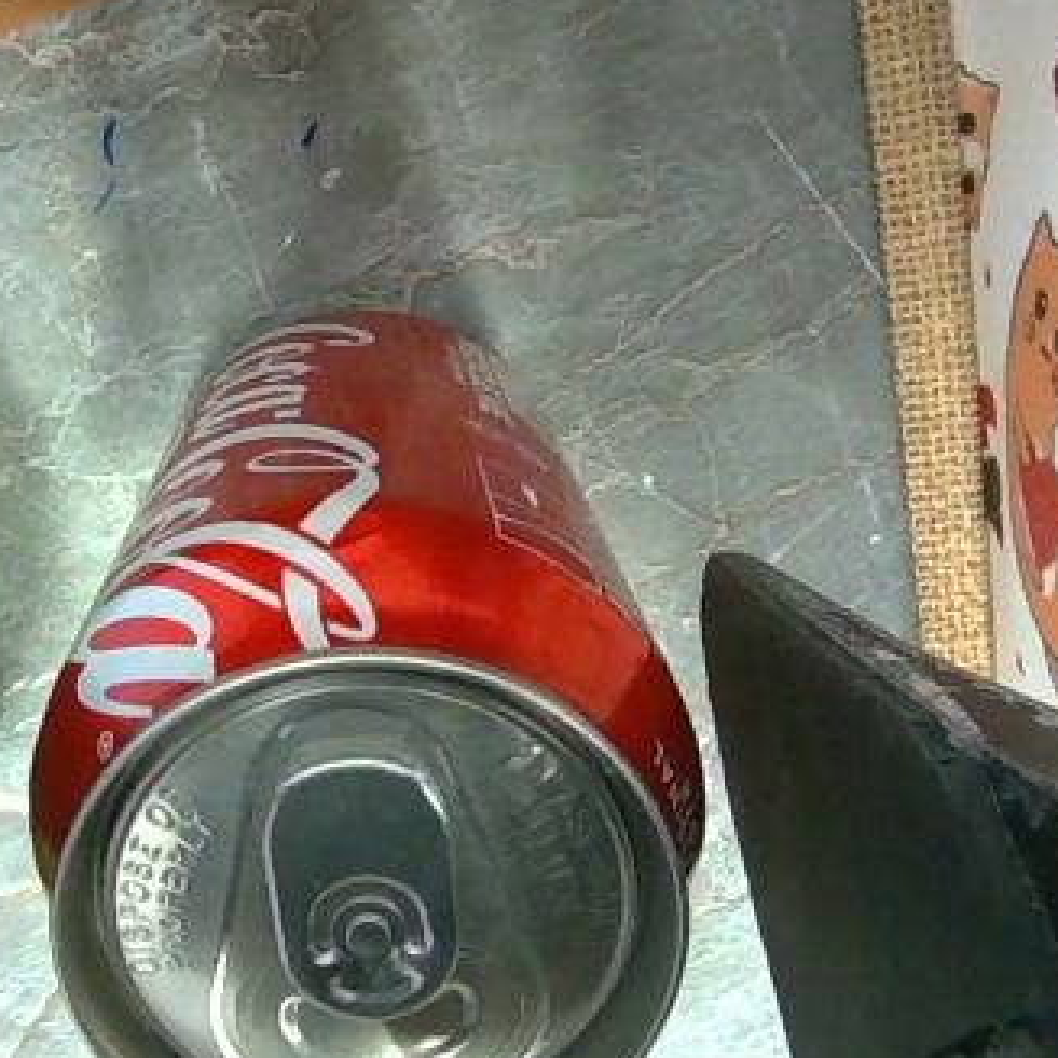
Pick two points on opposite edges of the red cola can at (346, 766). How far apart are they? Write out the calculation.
True span ≈ 5.7 cm
Edges: (53, 910), (643, 621)
Span in the image = √((643 - 53)² + (910 - 621)²) = 657 px
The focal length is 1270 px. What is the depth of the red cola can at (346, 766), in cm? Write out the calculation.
Depth = focal length × true span / span in the image = 1270 × 5.7 / 657 = 11.0 cm
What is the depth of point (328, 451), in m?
0.129
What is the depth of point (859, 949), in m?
0.103
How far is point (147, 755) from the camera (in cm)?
10.3
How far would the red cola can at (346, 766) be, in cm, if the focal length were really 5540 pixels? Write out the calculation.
Depth = focal length × true span / span in the image = 5540 × 5.7 / 657 = 48.1 cm
